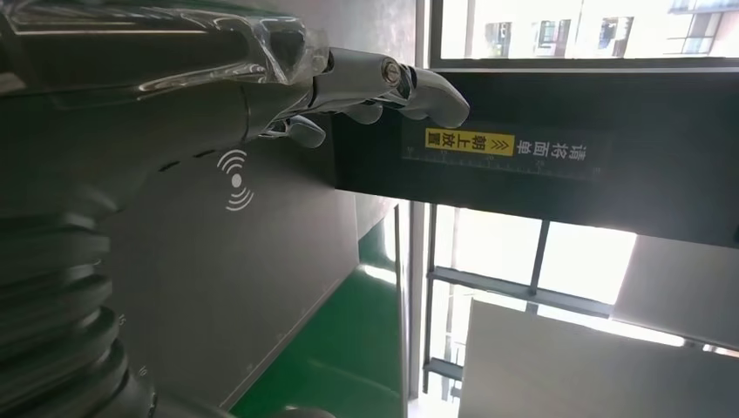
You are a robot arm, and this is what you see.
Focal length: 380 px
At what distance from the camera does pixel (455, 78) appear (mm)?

427 millimetres

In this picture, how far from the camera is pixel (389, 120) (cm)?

48.0 centimetres

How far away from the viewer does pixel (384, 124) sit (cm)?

48.6 centimetres

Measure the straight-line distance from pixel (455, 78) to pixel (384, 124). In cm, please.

10.5 centimetres

